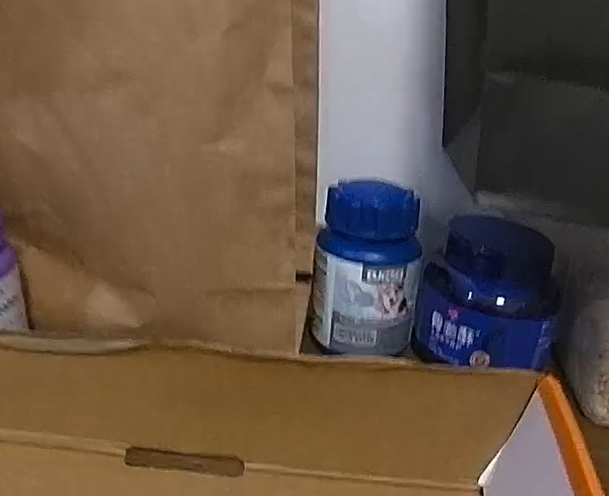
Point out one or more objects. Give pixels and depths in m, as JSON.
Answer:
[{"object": "box floor", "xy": [37, 490], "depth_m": 0.277}]

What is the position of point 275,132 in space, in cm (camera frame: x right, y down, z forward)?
(-1.4, -6.1, 34.7)

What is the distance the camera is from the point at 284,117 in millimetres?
345

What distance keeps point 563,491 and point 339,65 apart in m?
0.27

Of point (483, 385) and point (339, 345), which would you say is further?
point (339, 345)

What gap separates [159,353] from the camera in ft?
0.92

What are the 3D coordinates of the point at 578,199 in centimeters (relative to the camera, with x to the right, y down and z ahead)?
(12.7, -2.8, 29.3)

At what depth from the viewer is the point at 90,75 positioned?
33.4cm

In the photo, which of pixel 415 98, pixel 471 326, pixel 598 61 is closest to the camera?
pixel 598 61

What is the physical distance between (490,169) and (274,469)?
6.75 inches

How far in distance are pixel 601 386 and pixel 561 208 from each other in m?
0.12

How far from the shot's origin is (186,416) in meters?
0.29

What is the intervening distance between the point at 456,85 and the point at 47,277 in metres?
0.26

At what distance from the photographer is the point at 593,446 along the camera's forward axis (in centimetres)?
34.0

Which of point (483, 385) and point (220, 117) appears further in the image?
point (220, 117)

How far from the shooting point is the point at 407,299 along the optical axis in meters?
0.39

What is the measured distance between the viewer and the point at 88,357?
285 millimetres

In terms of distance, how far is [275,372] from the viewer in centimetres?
28.0
